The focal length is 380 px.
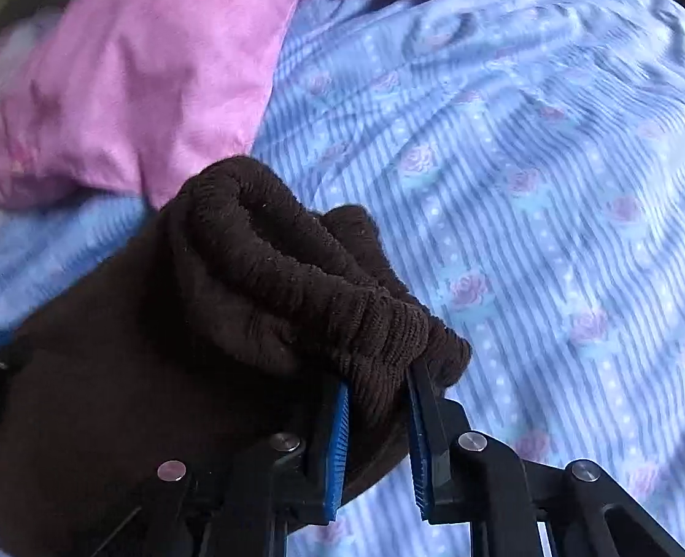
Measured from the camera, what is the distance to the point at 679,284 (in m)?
0.144

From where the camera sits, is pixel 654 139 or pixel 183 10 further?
pixel 183 10

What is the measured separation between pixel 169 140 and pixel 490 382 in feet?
0.792

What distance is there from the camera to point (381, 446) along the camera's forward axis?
107 mm

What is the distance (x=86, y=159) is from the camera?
234 mm

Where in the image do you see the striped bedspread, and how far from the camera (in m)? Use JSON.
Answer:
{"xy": [586, 211], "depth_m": 0.175}

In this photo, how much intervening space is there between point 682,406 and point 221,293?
8.36 inches

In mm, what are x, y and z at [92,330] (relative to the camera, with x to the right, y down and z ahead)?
(-115, 25, 146)

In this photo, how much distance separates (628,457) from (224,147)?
294 millimetres

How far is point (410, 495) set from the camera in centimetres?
15.2

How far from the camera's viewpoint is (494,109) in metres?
0.221

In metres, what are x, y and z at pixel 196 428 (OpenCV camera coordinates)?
(-0.056, 0.057, 0.128)

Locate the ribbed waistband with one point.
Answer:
(305,261)

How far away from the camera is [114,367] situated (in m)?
0.140

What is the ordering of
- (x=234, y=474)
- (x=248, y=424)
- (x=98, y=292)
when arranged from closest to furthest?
1. (x=234, y=474)
2. (x=248, y=424)
3. (x=98, y=292)

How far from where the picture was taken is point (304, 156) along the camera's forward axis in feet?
0.784

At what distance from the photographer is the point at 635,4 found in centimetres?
24.3

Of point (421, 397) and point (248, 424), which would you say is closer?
point (421, 397)

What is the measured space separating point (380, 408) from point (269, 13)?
29.9cm
